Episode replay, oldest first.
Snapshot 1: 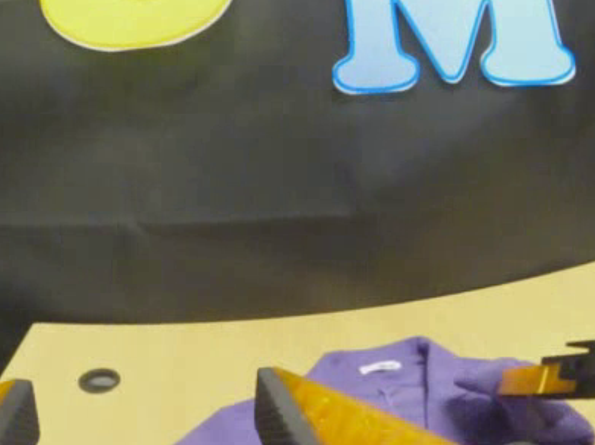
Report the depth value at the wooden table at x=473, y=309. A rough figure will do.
782 mm

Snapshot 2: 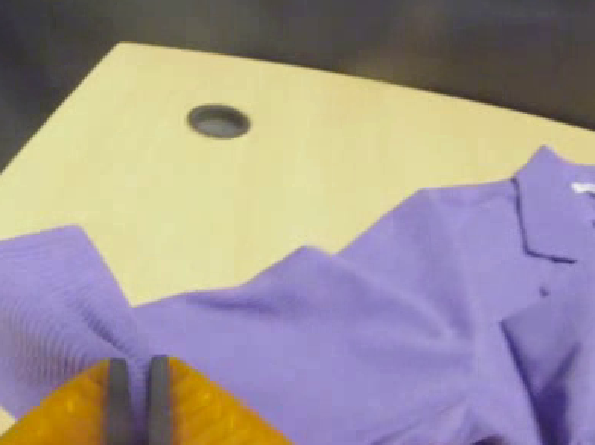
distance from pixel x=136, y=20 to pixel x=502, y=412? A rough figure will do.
603 mm

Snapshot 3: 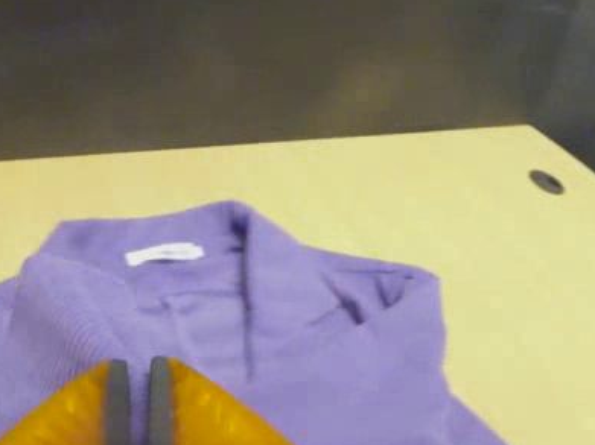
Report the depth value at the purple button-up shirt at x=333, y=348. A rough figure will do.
269 mm

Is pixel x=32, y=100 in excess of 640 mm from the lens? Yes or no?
no

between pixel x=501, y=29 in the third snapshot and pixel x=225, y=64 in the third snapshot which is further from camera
pixel x=501, y=29 in the third snapshot

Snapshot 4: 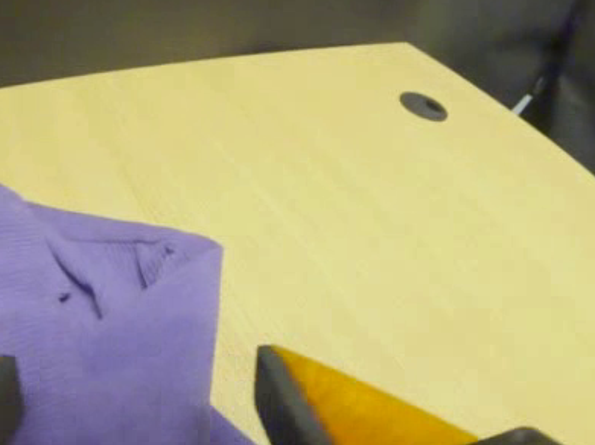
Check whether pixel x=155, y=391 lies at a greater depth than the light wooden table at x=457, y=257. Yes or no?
no

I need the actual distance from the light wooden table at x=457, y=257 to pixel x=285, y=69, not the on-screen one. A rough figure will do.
256 mm

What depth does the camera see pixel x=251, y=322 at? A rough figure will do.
240 mm

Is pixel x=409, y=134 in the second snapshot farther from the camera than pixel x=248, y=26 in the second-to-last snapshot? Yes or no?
yes

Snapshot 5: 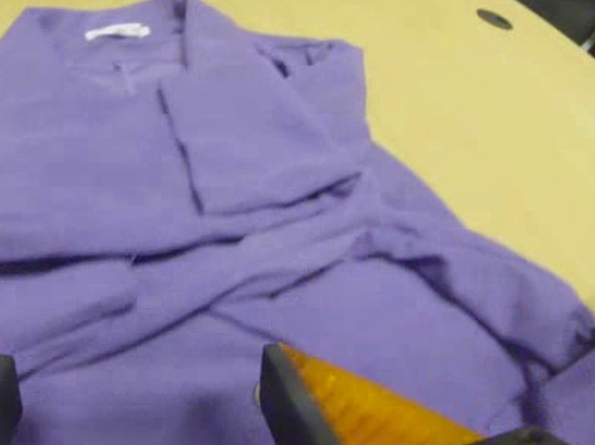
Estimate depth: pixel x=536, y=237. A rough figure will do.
314 mm

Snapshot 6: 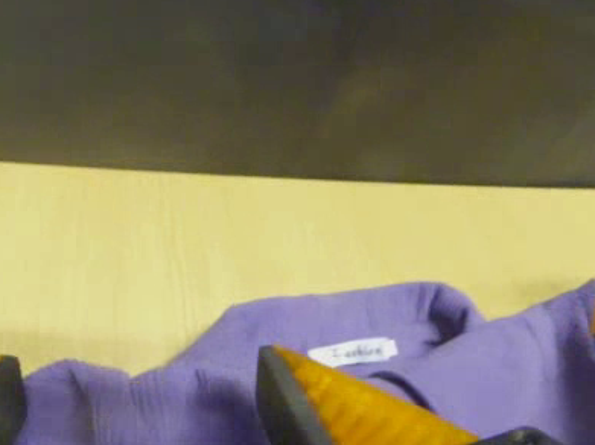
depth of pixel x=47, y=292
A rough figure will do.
233 mm

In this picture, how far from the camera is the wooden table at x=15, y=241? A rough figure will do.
247 mm

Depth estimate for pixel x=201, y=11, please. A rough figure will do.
249 mm

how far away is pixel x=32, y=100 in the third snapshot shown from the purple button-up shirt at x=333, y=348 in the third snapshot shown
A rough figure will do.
350 mm

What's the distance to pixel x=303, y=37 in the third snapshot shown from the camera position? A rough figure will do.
435 mm

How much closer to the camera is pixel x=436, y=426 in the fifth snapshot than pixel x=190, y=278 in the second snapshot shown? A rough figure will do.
186 mm

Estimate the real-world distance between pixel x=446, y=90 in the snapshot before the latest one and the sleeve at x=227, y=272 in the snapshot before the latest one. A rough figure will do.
301 mm

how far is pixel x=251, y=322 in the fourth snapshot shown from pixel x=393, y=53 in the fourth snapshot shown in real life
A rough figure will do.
425 mm

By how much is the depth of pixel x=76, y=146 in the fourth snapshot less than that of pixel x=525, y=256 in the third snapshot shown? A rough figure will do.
141 mm

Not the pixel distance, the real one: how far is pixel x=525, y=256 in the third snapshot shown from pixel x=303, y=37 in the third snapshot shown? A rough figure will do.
320 mm

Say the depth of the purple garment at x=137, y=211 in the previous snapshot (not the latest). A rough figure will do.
215 mm

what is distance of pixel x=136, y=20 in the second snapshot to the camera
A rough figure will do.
542 mm

